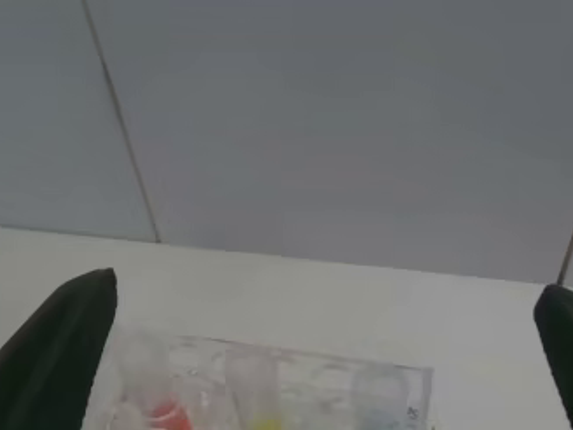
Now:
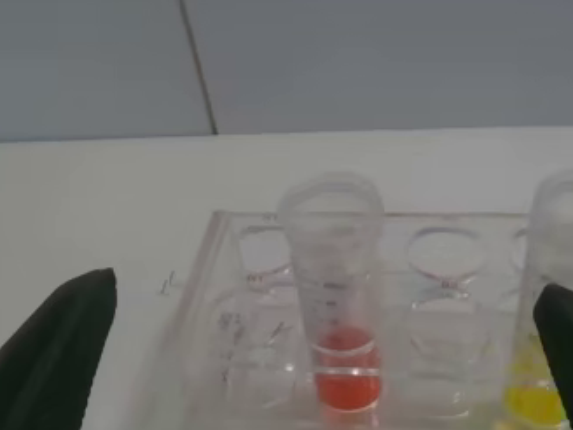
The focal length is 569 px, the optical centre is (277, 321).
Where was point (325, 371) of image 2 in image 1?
[158, 428]
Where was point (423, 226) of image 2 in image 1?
[271, 331]
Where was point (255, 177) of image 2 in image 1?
[176, 279]
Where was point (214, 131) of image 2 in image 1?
[157, 240]
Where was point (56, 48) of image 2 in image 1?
[51, 177]
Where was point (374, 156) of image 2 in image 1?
[259, 273]
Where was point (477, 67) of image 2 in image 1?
[326, 224]
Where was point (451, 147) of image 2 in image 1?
[311, 273]
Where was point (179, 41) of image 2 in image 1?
[131, 183]
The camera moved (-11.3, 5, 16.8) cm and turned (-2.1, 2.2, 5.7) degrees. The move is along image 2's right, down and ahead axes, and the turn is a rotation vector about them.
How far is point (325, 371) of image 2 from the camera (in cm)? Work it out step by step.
Same point in image 1: (158, 428)
Lens distortion: small
Without the rotation = (158, 428) rotated by (2.1, -2.2, -5.7) degrees = (146, 420)
Parallax in x = 146 - 325 = -179 px
Pixels from centre = 146 - 277 = -131 px
Depth = (focal length × move right - pixels from centre × move ahead) / parallax = (569 × (-11.3) - (-131) × 16.8) / (-179) = (-6429.7 - (-2200.8)) / (-179) = -4228.9 / (-179) = 23.6 cm
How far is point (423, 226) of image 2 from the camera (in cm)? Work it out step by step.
Same point in image 1: (271, 331)
Lens distortion: small
Without the rotation = (271, 331) rotated by (2.1, -2.2, -5.7) degrees = (249, 312)
Parallax in x = 249 - 423 = -174 px
Pixels from centre = 249 - 277 = -28 px
Depth = (focal length × move right - pixels from centre × move ahead) / parallax = (569 × (-11.3) - (-28) × 16.8) / (-174) = (-6429.7 - (-470.4)) / (-174) = -5959.3 / (-174) = 34.2 cm
